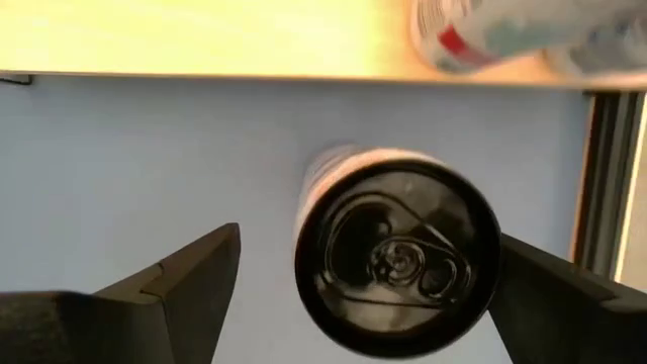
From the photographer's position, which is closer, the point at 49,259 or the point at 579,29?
the point at 579,29

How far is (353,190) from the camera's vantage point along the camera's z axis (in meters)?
0.08

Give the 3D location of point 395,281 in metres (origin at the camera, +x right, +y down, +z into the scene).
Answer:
(0.018, 0.025, 0.085)

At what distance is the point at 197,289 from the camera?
75 mm

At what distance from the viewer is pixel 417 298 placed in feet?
0.28

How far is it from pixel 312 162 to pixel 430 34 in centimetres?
10.7

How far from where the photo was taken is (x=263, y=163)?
0.23m

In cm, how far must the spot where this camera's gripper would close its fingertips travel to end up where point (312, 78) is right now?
10.9

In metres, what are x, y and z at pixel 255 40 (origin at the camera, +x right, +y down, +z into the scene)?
(-0.038, -0.077, 0.177)

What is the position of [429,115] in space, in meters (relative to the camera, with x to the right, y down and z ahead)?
(0.074, -0.048, 0.234)

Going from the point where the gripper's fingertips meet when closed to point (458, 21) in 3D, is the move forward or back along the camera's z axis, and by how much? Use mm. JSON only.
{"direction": "forward", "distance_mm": 23}

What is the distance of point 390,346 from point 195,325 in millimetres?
48

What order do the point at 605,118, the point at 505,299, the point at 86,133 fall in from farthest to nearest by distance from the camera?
the point at 605,118, the point at 86,133, the point at 505,299

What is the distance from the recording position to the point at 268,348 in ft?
0.84

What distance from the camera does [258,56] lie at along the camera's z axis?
17.9 centimetres

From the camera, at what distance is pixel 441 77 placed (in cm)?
18.5

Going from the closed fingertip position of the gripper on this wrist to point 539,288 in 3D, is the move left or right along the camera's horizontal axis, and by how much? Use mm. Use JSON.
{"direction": "right", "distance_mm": 39}

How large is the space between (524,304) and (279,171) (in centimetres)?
17.6

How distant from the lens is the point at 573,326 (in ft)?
0.22

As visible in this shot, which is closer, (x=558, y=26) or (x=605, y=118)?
(x=558, y=26)

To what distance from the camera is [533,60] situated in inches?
7.47

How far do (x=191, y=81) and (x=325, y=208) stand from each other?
0.18 meters

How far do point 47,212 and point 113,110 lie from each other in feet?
0.28

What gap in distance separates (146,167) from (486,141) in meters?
0.24

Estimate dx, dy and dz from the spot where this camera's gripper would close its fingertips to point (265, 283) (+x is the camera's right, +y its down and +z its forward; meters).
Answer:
(-0.056, 0.056, 0.136)

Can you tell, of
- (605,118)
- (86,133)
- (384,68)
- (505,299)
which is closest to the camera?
(505,299)
